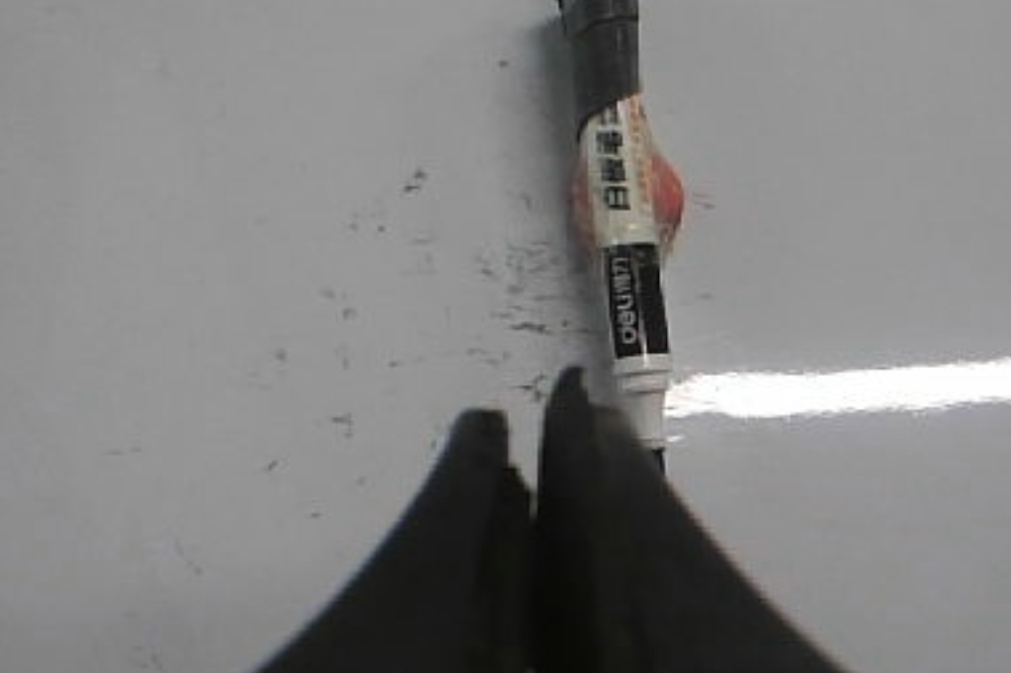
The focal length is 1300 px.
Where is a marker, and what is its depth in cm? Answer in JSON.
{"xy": [618, 184], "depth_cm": 32.7}
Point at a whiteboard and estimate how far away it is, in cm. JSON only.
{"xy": [94, 25], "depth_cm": 36.5}
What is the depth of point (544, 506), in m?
0.119
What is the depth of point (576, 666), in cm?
9.4
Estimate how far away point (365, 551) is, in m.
0.335
